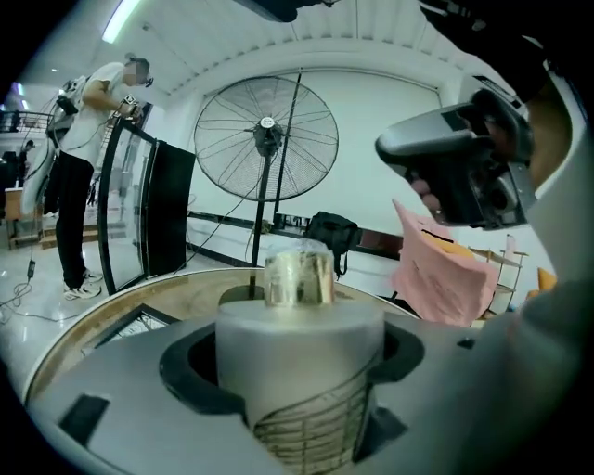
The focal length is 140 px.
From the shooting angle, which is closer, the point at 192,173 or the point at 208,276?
the point at 208,276

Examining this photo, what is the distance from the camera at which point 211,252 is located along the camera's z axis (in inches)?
63.06

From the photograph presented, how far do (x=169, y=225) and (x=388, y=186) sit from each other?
80.98 inches

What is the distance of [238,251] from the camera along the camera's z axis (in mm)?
1488

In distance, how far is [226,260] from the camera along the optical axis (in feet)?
5.079

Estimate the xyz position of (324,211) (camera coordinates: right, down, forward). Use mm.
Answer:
(264, -255, 1299)

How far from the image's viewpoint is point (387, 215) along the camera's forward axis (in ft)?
4.083

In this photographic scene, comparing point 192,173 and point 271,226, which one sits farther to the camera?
point 271,226

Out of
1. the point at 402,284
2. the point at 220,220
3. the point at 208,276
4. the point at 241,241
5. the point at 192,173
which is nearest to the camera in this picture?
the point at 208,276

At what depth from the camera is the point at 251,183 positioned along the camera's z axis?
0.680 metres

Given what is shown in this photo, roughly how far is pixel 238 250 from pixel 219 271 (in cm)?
123.3

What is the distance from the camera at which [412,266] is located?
2.106 ft

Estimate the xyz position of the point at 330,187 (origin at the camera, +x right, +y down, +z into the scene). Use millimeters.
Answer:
(352, -524, 1366)

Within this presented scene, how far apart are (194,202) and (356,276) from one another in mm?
2401

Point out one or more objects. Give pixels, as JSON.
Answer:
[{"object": "cap", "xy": [300, 277]}, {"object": "container", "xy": [298, 371]}]

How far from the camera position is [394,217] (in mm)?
1225

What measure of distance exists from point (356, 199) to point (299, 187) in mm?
828

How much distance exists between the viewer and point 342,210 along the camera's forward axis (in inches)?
53.59
